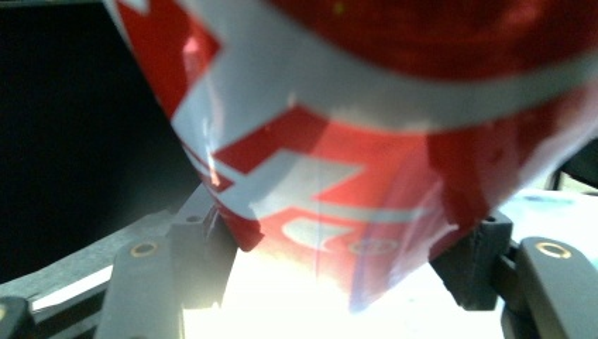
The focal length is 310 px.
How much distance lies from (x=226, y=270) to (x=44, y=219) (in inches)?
61.94

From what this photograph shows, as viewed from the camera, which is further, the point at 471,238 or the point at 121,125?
the point at 121,125

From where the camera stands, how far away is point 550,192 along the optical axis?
0.23 meters

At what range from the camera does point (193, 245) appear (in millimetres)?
71

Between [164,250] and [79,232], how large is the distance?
1.68 metres

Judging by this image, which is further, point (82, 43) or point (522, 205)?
point (82, 43)

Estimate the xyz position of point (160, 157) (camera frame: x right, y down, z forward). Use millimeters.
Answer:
(-664, -56, 1469)

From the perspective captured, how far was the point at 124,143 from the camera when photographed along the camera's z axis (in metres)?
1.32

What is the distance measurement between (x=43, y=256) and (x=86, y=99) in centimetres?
75.5

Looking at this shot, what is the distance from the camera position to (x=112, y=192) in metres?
1.40

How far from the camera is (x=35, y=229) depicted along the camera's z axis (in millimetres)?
1254

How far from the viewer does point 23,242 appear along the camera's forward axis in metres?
1.25

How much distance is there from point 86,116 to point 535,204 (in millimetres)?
1374

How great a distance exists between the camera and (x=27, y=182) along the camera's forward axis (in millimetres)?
1137

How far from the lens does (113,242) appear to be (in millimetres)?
1560

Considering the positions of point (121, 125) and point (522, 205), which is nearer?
point (522, 205)

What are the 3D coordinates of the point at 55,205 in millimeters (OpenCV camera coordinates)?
(-1004, 150, 1257)
